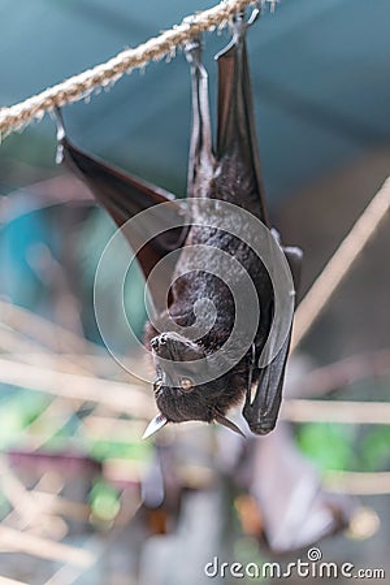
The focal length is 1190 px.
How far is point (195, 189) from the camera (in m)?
0.990
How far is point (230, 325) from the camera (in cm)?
86.8
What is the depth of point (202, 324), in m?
0.869
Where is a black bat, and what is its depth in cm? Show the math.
Pixel: (207, 248)
Edge pixels: (191, 42), (222, 424)
Size in pixels = √((222 - 191)² + (424 - 42)²) = 383 px
True size ≈ 30.0 cm
Distance from the camera = focal length × true size / size in pixels = 1190 × 30.0 / 383 = 93.2 cm
